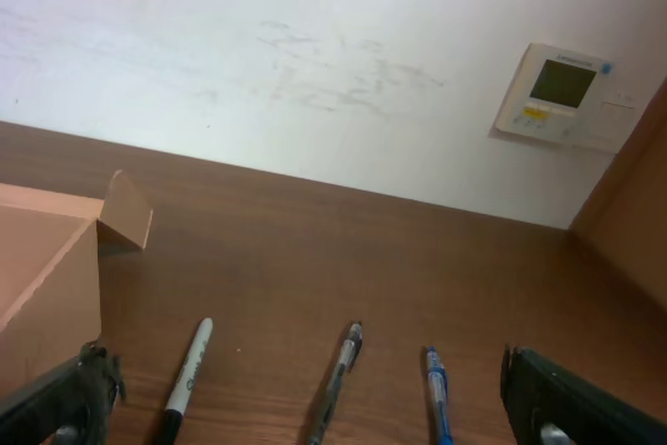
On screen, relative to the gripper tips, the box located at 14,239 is higher.
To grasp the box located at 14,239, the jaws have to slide left.
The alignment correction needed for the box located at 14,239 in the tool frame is 190 millimeters left and 44 millimeters down.
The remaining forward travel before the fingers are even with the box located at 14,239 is 152 millimeters.
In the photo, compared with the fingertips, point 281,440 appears lower.
